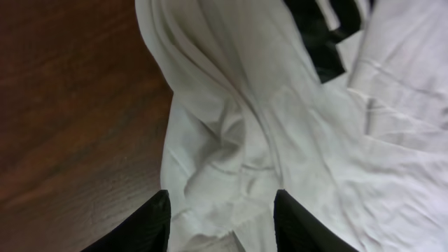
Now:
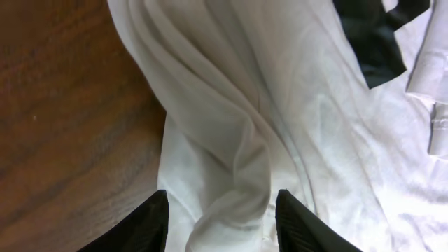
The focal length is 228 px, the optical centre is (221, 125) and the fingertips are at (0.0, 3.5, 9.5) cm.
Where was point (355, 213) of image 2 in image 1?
[310, 176]
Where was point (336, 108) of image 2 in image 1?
[296, 96]
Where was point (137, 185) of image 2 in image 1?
[147, 151]
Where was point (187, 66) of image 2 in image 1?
[191, 60]
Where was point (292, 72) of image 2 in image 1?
[265, 68]
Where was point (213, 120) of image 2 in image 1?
[206, 101]
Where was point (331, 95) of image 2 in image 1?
[292, 87]
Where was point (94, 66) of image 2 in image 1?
[121, 59]
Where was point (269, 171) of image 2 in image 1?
[245, 136]
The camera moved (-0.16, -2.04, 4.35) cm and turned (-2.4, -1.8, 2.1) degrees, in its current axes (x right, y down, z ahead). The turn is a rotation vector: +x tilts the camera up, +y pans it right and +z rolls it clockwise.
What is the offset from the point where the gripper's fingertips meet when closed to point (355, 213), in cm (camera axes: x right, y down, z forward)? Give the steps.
Match in image 1: (310, 176)
Lens distortion: small
With the camera's turn undone = (310, 176) rotated by (2.4, 1.8, -2.1) degrees = (319, 163)
Shift in y = 163 − 213 = -50 px
Pixels from centre = 163 − 125 = 38 px
Depth = (focal length × move down − pixels from centre × move ahead) ÷ shift = (228 × (-2.04) − 38 × 4.35) ÷ (-50) = (-465.12 − 165.3) ÷ (-50) = -630.42 ÷ (-50) = 12.6 cm
Right of the camera ≈ 7.5 cm
Down from the camera ≈ 5.0 cm
From the fingertips = (right, down, depth) − fingertips = (7.5, 5.0, 12.6) − (0.0, 3.5, 9.5) = (7.5, 1.5, 3.1) cm
If I closed now, would that point be between the fingertips? no
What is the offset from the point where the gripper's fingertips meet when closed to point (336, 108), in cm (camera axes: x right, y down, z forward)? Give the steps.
Match in image 1: (296, 96)
Lens distortion: small
With the camera's turn undone = (296, 96) rotated by (2.4, 1.8, -2.1) degrees = (303, 83)
Shift in x = 303 − 336 = -33 px
Pixels from centre = 303 − 221 = 82 px
Depth = (focal length × move right − pixels from centre × move ahead) ÷ shift = (228 × (-0.16) − 82 × 4.35) ÷ (-33) = (-36.48 − 356.7) ÷ (-33) = -393.18 ÷ (-33) = 11.9 cm
Right of the camera = (x − centre x) × depth ÷ focal length = (336 − 221) × 11.9 ÷ 228 = 6.0 cm
Down from the camera = (y − centre y) × depth ÷ focal length = (108 − 125) × 11.9 ÷ 228 = -0.9 cm
From the fingertips = (right, down, depth) − fingertips = (6.0, -0.9, 11.9) − (0.0, 3.5, 9.5) = (6.0, -4.4, 2.4) cm
If I closed now, would that point be between the fingertips? no
